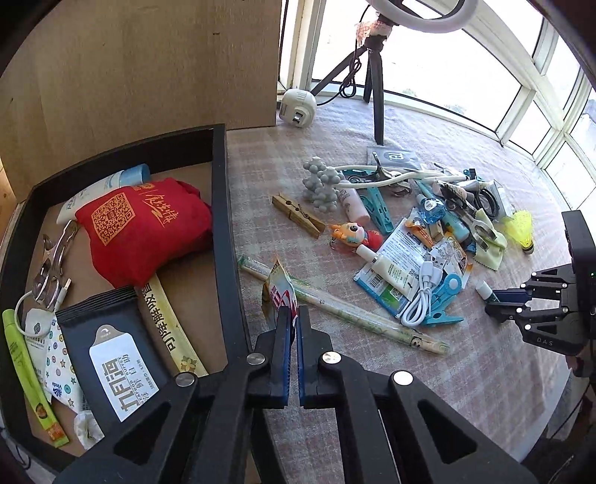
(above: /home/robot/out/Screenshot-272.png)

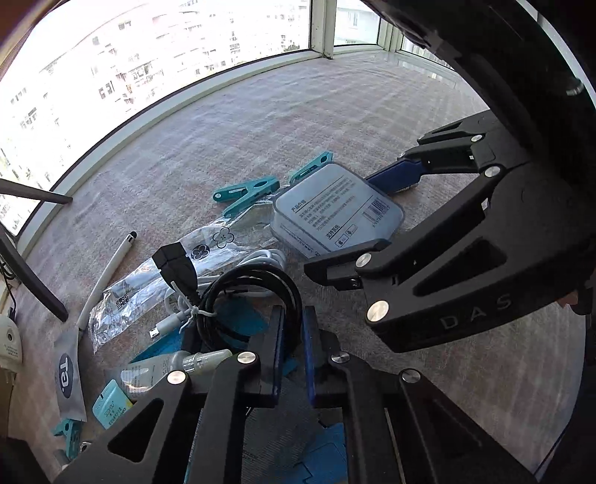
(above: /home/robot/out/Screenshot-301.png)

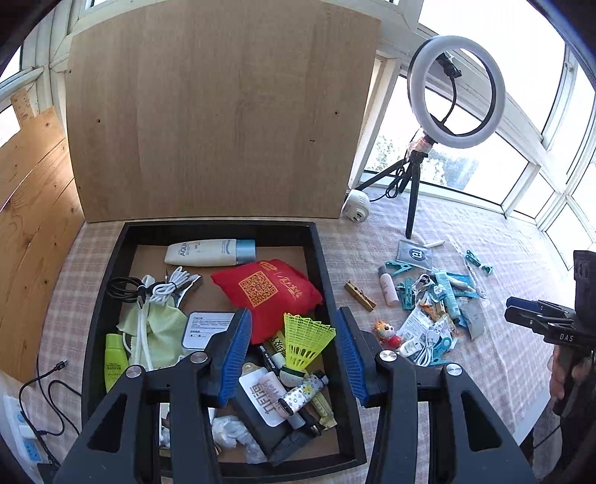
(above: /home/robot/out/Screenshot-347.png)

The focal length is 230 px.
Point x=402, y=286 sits 0.367 meters from the camera.
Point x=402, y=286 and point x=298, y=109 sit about 0.342 meters from each other.
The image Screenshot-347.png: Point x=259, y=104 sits 0.293 meters from the camera.
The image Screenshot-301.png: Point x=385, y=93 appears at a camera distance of 0.348 meters.
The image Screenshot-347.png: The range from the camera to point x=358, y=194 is 0.439 meters.
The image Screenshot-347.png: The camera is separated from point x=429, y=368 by 0.069 meters.
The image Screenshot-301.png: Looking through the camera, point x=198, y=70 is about 0.307 meters away.
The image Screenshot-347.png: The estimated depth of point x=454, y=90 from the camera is 0.276 meters.
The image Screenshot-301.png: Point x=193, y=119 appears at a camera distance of 0.280 meters.
